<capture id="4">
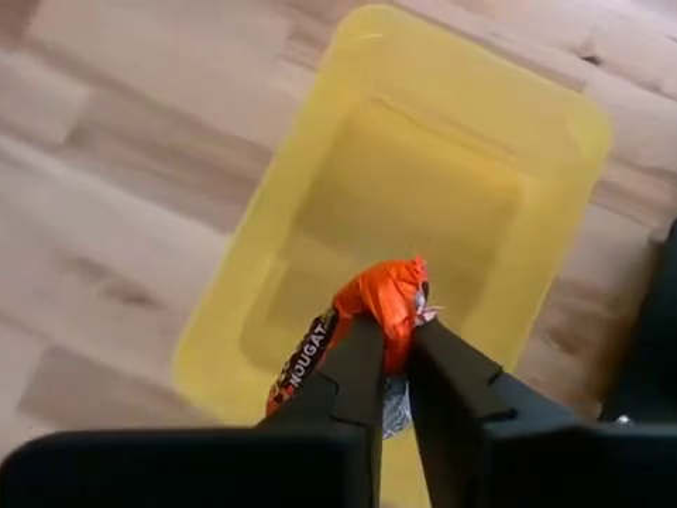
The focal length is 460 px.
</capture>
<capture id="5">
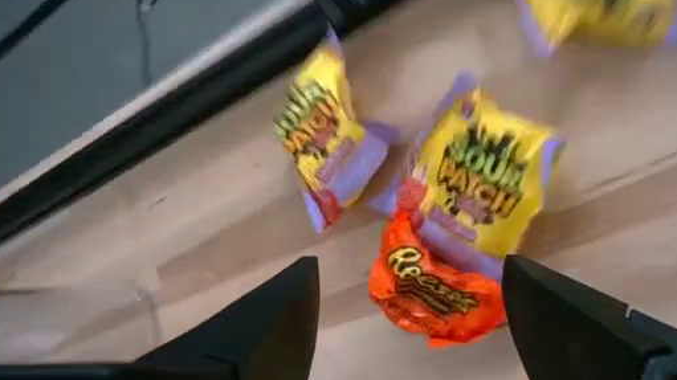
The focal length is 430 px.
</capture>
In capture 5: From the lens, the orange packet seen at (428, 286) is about 7 inches away.
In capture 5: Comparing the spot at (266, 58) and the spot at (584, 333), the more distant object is the spot at (266, 58).
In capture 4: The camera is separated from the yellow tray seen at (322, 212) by 10 inches.
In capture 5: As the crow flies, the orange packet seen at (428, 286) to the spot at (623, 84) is 5 inches.
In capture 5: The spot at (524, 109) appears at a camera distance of 7 inches.
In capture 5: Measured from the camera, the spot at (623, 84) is 7 inches away.
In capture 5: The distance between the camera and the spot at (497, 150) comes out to 7 inches.
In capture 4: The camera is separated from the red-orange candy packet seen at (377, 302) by 4 inches.
